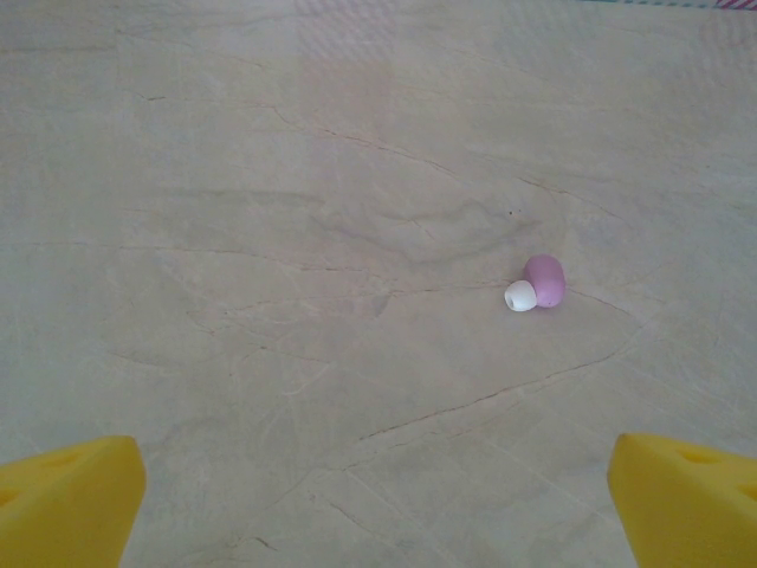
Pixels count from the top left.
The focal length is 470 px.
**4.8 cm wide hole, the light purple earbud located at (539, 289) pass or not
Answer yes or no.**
Yes.

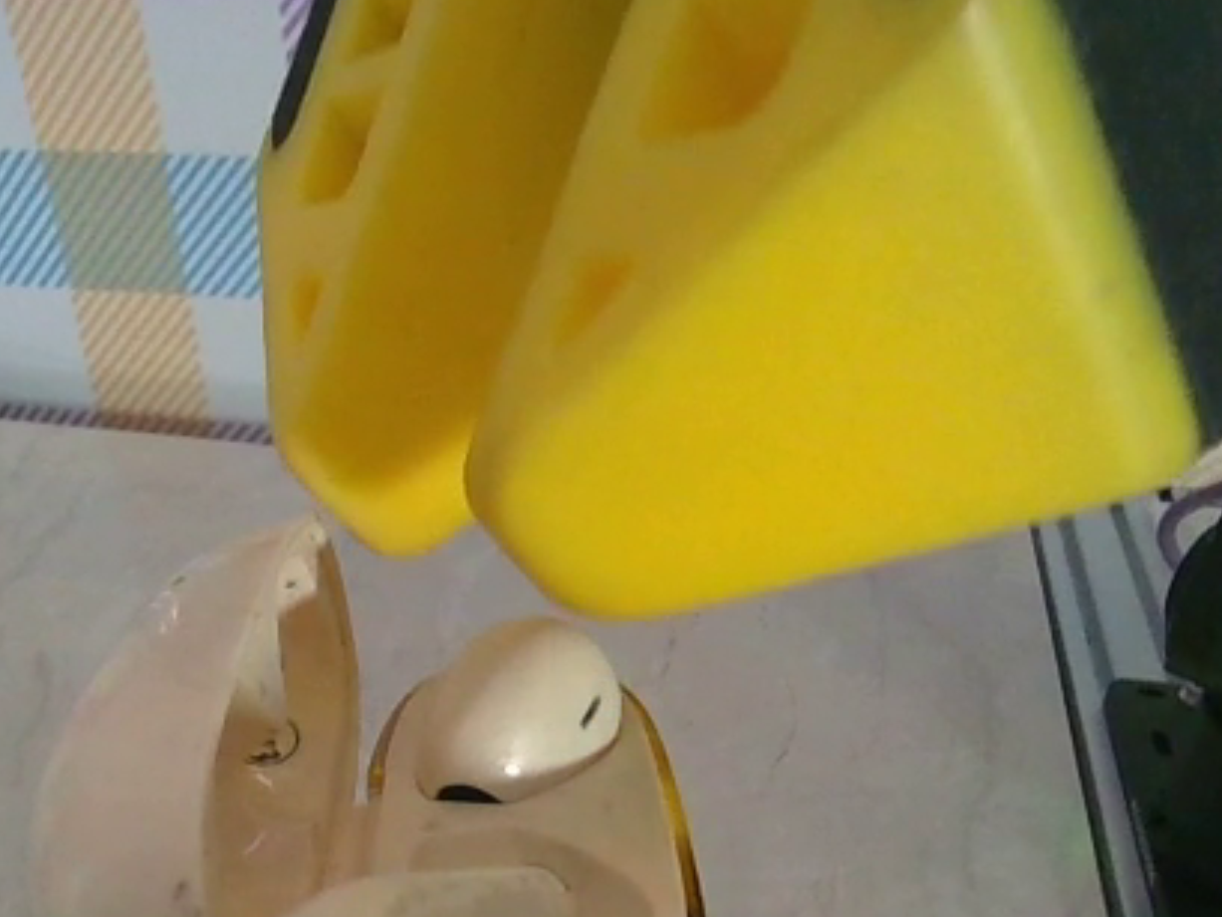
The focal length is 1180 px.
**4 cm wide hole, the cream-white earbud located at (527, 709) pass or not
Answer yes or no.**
Yes.

